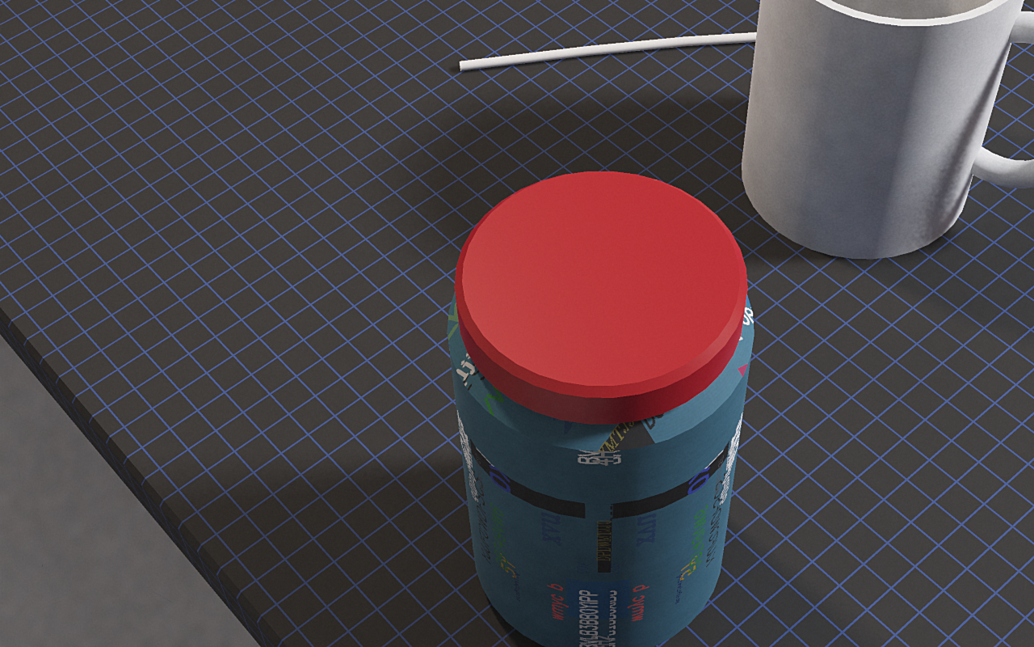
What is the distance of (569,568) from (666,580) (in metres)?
0.030

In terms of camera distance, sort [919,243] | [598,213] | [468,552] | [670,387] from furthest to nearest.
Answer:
[919,243]
[468,552]
[598,213]
[670,387]

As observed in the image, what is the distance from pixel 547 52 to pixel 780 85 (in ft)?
0.444

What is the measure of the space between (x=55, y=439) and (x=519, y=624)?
3.812 feet

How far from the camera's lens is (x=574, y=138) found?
0.599 m

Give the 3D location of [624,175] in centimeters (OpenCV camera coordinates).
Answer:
(2.8, -3.8, 39.7)

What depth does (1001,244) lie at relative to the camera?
55.8 centimetres

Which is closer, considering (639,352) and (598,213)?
(639,352)

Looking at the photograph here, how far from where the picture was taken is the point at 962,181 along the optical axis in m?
0.544

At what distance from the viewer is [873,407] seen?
0.517 m

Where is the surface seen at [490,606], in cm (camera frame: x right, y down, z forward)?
(-0.8, 8.8, 47.7)

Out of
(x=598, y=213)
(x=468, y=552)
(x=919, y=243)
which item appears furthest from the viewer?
(x=919, y=243)

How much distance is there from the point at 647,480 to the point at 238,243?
0.244m

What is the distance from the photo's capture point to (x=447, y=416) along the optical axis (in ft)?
1.709

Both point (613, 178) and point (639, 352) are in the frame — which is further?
point (613, 178)

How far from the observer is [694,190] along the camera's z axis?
1.904ft

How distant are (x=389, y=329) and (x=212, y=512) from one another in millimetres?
92

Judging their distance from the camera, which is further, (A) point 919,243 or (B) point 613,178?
(A) point 919,243

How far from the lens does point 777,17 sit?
1.644 feet

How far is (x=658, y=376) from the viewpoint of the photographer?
357 mm

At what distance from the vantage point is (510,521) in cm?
41.2

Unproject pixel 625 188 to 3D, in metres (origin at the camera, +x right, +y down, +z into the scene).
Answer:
(0.028, -0.035, 0.394)

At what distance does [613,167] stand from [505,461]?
22.5 cm
